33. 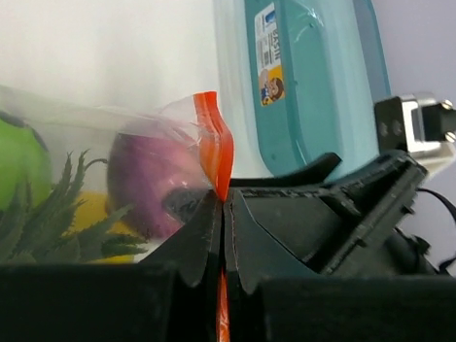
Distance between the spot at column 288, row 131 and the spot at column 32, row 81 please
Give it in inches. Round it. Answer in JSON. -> {"result_in": 10}
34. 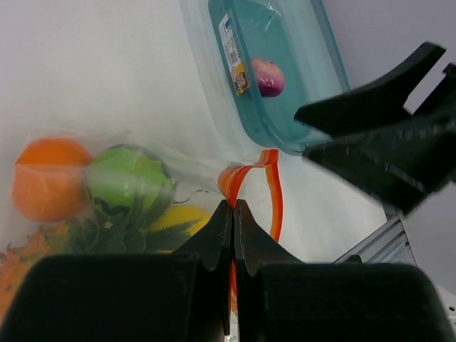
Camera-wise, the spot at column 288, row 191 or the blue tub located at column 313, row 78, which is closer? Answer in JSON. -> {"result": "spot at column 288, row 191"}
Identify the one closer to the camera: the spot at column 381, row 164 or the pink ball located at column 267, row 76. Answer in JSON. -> {"result": "spot at column 381, row 164"}
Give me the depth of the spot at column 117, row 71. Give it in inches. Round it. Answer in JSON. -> {"result_in": 15}
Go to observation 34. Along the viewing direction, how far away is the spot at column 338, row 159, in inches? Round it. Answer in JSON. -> {"result_in": 7}
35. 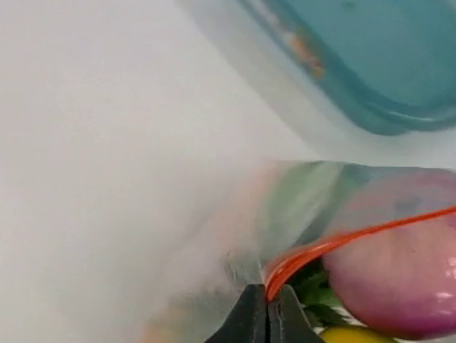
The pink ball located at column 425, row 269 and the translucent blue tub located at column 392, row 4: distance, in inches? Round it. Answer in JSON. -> {"result_in": 19}
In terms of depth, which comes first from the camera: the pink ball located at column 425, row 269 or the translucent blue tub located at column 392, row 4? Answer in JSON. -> {"result": "pink ball"}
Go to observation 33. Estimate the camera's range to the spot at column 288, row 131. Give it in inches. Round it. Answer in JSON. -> {"result_in": 16}
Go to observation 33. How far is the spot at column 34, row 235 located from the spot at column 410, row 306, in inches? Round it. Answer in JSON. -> {"result_in": 11}
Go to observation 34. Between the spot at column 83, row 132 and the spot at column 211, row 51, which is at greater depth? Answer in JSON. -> {"result": "spot at column 211, row 51"}
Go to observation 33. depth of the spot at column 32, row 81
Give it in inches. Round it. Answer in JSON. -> {"result_in": 12}
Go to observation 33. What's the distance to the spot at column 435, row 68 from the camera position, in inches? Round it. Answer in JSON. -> {"result_in": 27}
